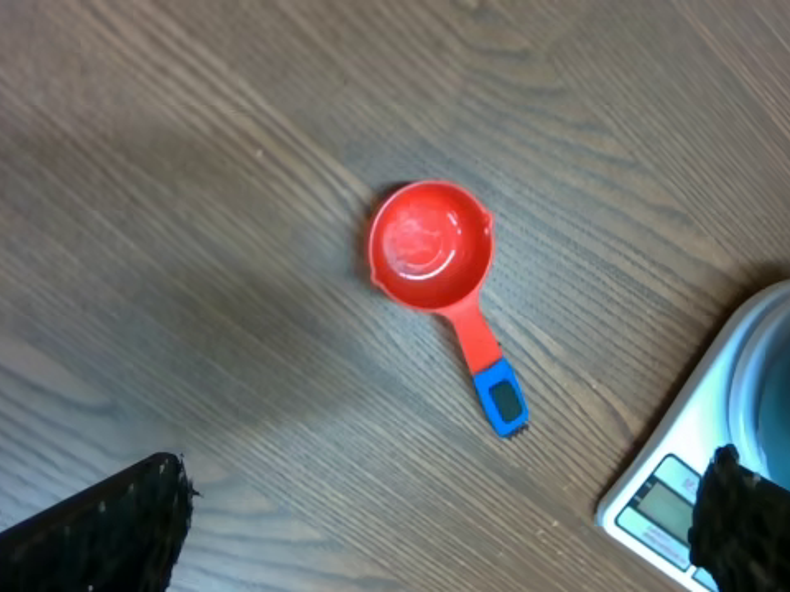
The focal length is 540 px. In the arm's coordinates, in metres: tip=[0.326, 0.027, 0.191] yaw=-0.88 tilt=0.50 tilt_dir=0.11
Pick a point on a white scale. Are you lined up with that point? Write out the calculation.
White scale: at (710, 416)
Where the gripper would land: (341, 343)
Offset right in the picture ≈ 0.217 m
Offset up in the picture ≈ -0.047 m
Picture right, in the arm's axes = (cos(yaw), sin(yaw)) = (cos(-0.88), sin(-0.88)) = (0.637, -0.771)
Picture up, in the arm's axes = (-sin(yaw), cos(yaw)) = (0.771, 0.637)
Move = offset right × picture right + offset up × picture up = 0.217 × (0.637, -0.771) + (-0.047) × (0.771, 0.637) = (0.102, -0.197) m
New position = tip + move = (0.326, 0.027) + (0.102, -0.197) = (0.428, -0.170) m
Length of the move = √(0.102² + (-0.197)²) = 0.222 m
Lined up (within 0.02 m)? 0.222 ≥ 0.02, so no
